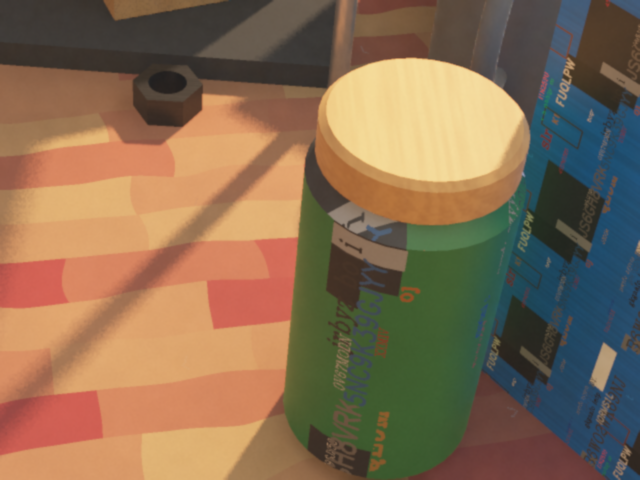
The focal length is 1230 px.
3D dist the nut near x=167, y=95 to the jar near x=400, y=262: 21.7 cm.
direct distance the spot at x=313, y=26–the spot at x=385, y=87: 23.1 cm.
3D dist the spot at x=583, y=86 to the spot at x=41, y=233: 22.2 cm.
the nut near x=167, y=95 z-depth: 51.1 cm.
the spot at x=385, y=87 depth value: 33.6 cm.
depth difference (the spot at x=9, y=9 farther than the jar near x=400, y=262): 22.8 cm.
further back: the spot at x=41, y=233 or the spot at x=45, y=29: The spot at x=45, y=29.
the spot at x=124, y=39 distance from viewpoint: 54.1 cm.
